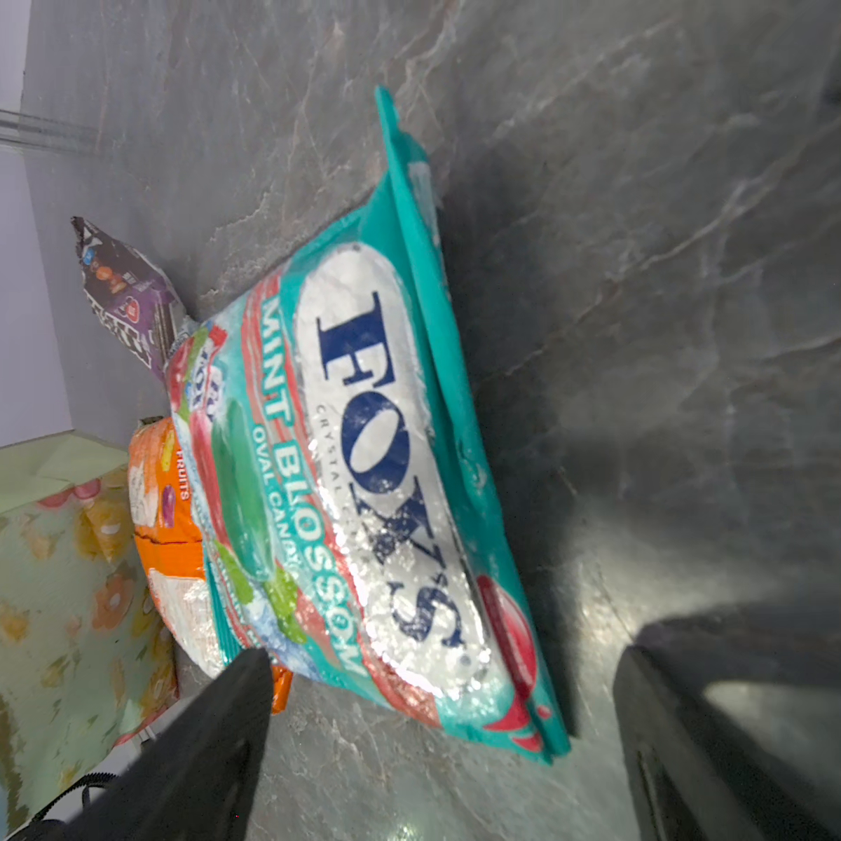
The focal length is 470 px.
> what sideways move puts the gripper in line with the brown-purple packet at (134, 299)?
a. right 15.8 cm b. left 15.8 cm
b
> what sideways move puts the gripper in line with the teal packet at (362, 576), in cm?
Left 1.9 cm
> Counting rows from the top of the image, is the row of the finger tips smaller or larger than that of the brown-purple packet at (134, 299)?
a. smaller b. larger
b
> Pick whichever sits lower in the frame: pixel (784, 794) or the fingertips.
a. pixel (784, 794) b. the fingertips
a
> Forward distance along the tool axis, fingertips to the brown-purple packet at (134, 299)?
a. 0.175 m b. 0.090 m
a
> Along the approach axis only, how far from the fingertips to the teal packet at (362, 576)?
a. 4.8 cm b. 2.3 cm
b
